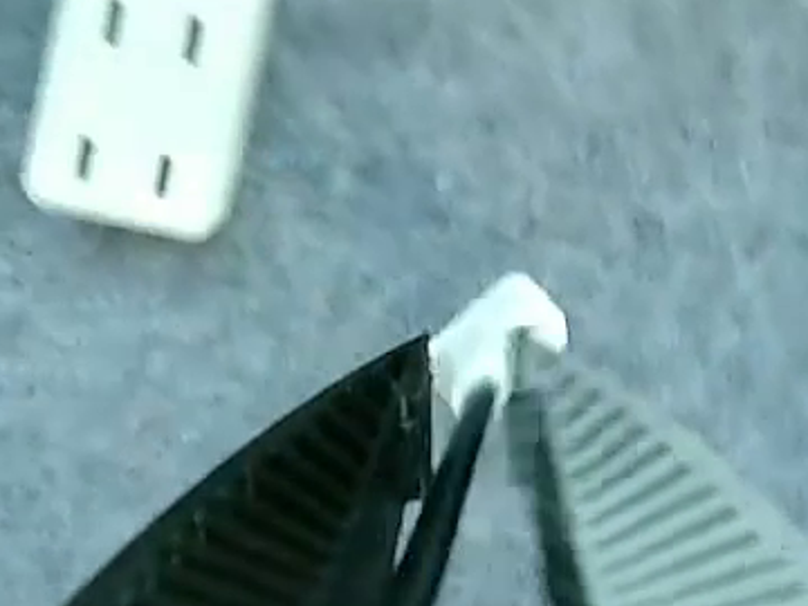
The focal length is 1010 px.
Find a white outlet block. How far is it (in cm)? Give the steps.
Position in the image: (144, 57)
Opposite edges: (51, 24), (261, 69)
Size in the image = sqrt((261 - 51)^2 + (69 - 24)^2) = 215 px
Actual size ≈ 3.1 cm
Distance = focal length * actual size / size in the image = 1010 * 3.1 / 215 = 14.6 cm
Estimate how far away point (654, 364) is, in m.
0.188
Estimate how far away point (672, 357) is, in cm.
18.8
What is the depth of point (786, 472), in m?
0.195
